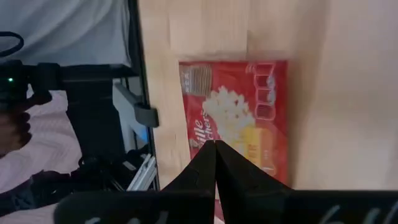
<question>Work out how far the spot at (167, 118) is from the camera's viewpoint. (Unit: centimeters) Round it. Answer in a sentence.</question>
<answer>Looking through the camera, the spot at (167, 118) is about 28 centimeters away.</answer>
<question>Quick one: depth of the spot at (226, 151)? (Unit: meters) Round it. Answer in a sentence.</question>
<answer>The spot at (226, 151) is at a depth of 0.09 meters.</answer>
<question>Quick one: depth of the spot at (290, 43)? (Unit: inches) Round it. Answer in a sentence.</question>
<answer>Seen from the camera, the spot at (290, 43) lies at a depth of 6 inches.</answer>
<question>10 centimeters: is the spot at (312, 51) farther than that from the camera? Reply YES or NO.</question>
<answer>YES</answer>
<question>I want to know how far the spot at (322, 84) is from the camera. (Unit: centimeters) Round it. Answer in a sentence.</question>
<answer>Seen from the camera, the spot at (322, 84) lies at a depth of 14 centimeters.</answer>
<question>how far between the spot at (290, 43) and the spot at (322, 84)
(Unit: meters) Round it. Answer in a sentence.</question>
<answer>Taking depth into account, the spot at (290, 43) and the spot at (322, 84) are 0.04 meters apart.</answer>
